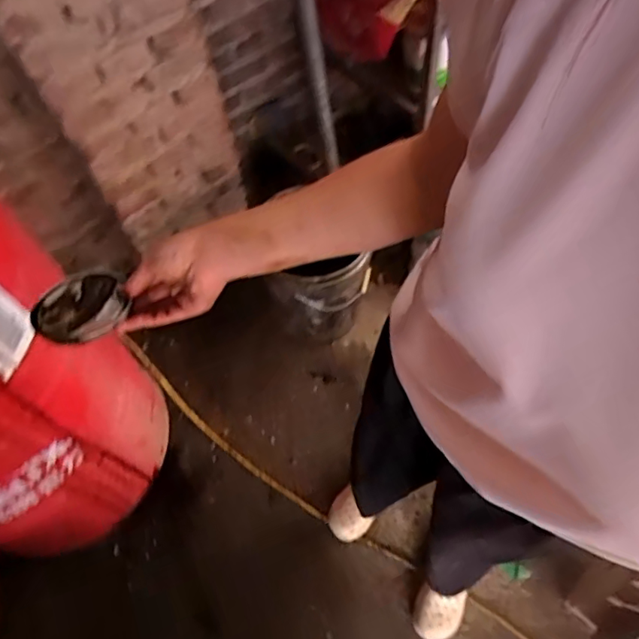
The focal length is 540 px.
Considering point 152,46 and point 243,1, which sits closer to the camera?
point 152,46

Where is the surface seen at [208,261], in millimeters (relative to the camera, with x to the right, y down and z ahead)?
(-103, -53, 504)

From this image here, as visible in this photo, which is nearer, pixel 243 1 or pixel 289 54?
pixel 243 1

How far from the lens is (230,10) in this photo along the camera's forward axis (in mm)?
1341

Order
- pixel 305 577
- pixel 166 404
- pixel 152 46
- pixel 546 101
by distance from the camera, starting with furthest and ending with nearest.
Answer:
pixel 166 404, pixel 305 577, pixel 152 46, pixel 546 101

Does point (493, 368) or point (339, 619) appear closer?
point (493, 368)

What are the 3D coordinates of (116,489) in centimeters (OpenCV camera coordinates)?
(-45.4, 38.1, 122.0)

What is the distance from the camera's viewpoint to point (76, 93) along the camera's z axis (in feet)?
3.548

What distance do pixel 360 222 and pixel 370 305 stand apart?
108.2cm

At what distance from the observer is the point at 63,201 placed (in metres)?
1.290

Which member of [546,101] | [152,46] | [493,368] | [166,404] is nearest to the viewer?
[546,101]

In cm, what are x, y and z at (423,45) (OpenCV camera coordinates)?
(24.0, -62.9, 122.8)

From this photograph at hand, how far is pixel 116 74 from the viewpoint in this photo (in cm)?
111.0

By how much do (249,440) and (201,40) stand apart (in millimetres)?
976

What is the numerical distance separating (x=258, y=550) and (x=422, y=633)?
423mm

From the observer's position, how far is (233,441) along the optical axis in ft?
4.725

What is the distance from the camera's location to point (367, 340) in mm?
1558

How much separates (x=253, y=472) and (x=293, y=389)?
9.85 inches

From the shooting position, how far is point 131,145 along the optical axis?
1252mm

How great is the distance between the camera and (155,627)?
4.116 ft

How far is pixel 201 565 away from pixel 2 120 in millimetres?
1088

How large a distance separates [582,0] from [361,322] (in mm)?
1360

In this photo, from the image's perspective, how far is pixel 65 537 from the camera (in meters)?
1.224
